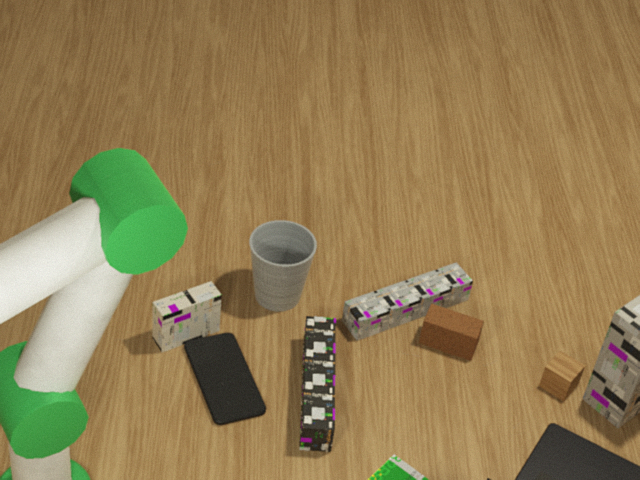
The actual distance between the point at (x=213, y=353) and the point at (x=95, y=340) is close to 0.4 m.
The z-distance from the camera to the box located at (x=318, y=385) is 1.5 m.
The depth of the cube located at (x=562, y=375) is 1.6 m.
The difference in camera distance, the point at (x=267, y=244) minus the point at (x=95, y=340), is 0.5 m.
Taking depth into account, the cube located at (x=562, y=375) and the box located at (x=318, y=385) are 0.3 m apart.
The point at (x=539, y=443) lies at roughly 1.6 m from the camera.
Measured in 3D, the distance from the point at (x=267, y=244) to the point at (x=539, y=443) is 0.5 m.
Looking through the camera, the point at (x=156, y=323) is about 1.6 m away.
